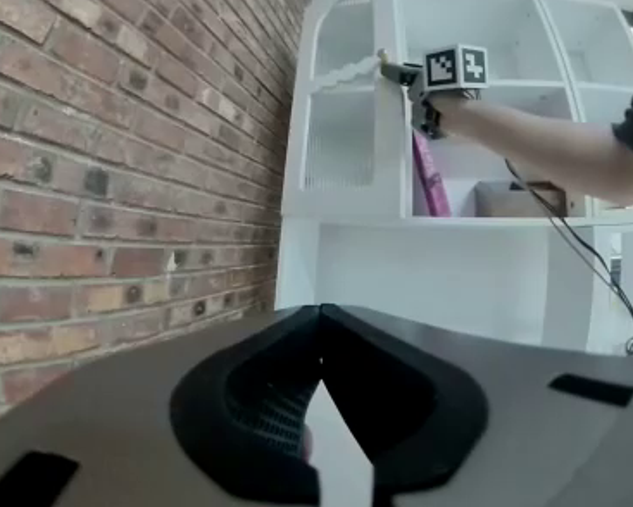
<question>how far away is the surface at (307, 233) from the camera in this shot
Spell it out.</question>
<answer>seventy-five centimetres</answer>
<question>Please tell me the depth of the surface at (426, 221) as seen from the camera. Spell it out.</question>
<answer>fifty-three centimetres</answer>
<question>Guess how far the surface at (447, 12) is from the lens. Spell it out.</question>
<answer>fifty centimetres</answer>
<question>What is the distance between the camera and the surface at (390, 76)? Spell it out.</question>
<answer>thirty-eight centimetres</answer>
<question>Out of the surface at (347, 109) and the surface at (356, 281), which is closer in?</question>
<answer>the surface at (347, 109)</answer>
